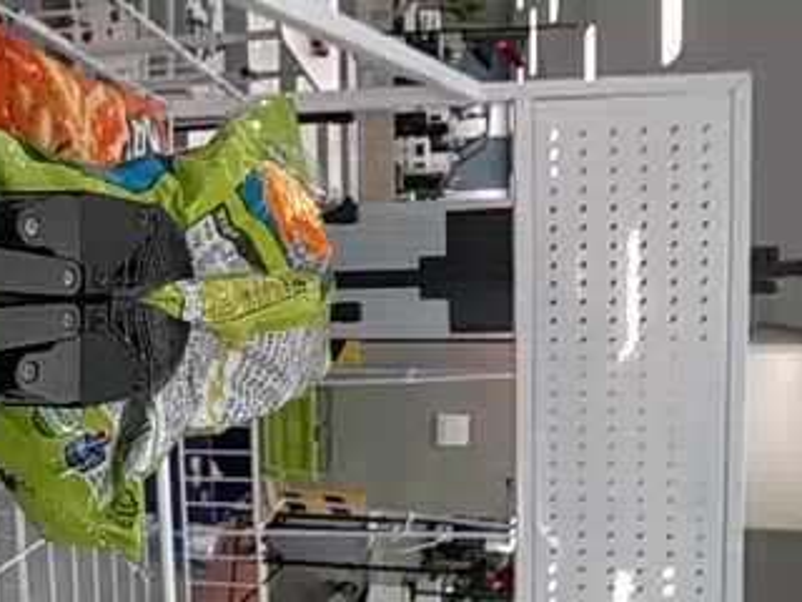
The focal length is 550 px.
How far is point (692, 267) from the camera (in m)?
0.45
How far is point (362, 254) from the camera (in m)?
2.26
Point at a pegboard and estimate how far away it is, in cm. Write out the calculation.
Pixel: (632, 249)
Opposite edges: (520, 341), (743, 341)
Size in the image = 743 - 520 = 223 px
Real size ≈ 18.5 cm
Distance = focal length · real size / size in the image = 550 · 18.5 / 223 = 45.6 cm
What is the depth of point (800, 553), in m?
2.42
